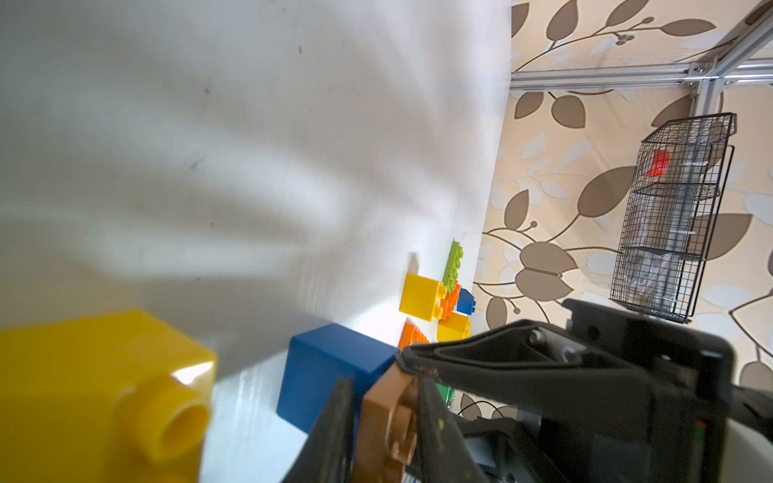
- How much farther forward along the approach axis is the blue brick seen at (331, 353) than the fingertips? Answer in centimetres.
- 1.4cm.
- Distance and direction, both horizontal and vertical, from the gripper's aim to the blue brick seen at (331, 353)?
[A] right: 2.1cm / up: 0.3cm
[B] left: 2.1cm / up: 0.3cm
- [B]
